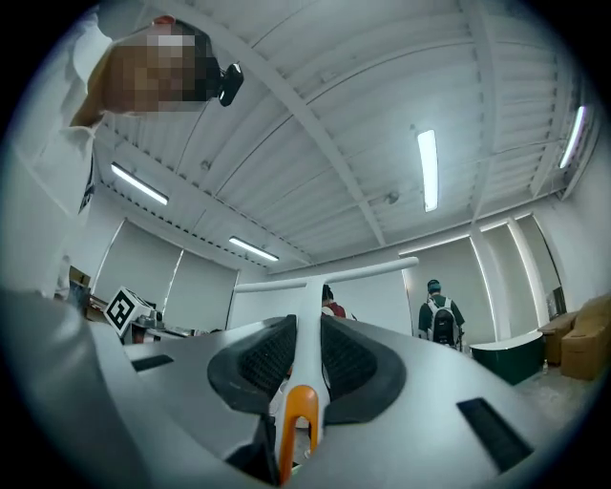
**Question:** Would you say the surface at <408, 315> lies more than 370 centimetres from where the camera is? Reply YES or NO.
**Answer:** NO

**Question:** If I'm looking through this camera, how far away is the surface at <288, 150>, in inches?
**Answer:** The estimated depth of the surface at <288, 150> from the camera is 57.4 inches.

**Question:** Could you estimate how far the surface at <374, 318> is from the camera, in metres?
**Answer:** Relative to the camera, the surface at <374, 318> sits at a depth of 2.470 metres.

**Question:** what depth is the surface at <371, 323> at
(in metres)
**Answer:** Relative to the camera, the surface at <371, 323> sits at a depth of 2.460 metres.

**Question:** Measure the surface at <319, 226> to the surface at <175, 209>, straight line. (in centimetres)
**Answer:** The real-world distance between the surface at <319, 226> and the surface at <175, 209> is approximately 300.7 centimetres.

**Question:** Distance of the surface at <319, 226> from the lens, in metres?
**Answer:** From where the picture was taken, the surface at <319, 226> is about 2.717 metres away.

